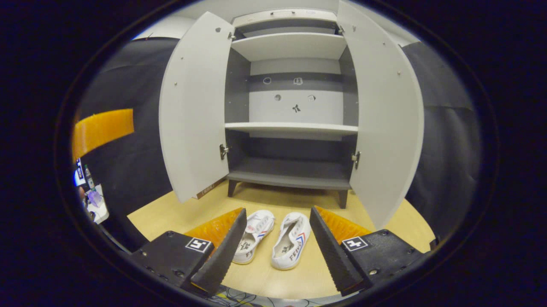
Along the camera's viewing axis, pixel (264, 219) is 337mm out.
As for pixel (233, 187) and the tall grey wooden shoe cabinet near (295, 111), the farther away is the tall grey wooden shoe cabinet near (295, 111).
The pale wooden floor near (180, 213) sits 385mm from the camera.
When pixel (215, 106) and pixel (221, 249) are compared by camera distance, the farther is pixel (215, 106).
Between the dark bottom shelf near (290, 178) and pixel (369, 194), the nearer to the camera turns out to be pixel (369, 194).
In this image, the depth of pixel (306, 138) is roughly 646mm.
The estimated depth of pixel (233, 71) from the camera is 470mm.
